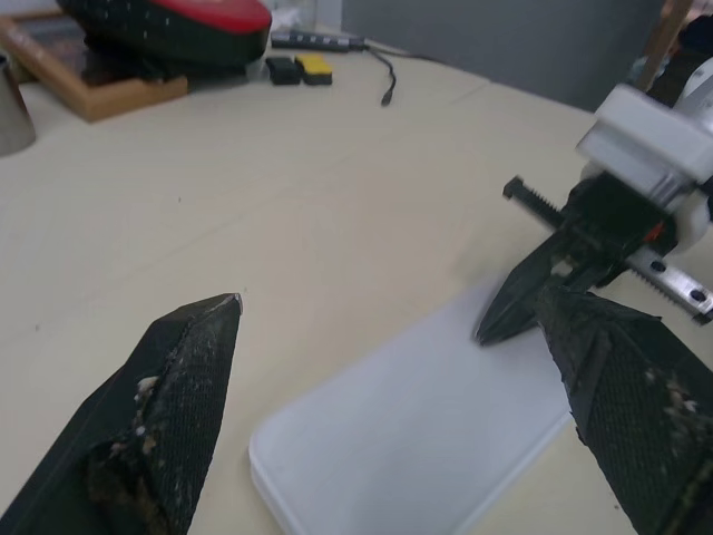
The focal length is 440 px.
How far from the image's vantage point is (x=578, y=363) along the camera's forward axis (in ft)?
0.279

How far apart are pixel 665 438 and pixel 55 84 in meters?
0.593

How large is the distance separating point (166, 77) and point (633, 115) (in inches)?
19.49

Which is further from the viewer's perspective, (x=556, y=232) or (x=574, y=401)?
(x=556, y=232)

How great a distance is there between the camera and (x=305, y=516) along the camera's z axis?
7.71 inches

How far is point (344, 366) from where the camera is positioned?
0.255m

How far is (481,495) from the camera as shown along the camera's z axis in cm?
20.7

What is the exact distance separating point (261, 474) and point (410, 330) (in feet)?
0.398

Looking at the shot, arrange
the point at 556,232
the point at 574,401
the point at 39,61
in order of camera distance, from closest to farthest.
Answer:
1. the point at 574,401
2. the point at 556,232
3. the point at 39,61

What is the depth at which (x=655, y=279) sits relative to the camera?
20.9cm

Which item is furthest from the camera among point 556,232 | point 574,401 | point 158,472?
point 556,232

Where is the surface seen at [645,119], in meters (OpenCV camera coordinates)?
(0.114, -0.059, 0.171)

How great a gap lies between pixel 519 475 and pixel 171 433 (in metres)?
0.201

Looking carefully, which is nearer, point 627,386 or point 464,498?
point 627,386

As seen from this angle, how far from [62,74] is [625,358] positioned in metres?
0.575

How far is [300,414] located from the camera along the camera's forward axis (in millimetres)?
230

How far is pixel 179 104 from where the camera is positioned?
521 mm

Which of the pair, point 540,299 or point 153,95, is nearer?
point 540,299

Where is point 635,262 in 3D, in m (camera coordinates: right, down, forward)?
(0.134, -0.003, 0.210)

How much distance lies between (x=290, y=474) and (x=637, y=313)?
17.9 cm

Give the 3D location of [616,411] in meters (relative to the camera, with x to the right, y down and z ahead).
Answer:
(0.043, 0.024, 0.073)

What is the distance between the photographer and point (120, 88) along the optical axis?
1.580 ft

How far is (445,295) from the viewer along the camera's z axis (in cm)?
30.3
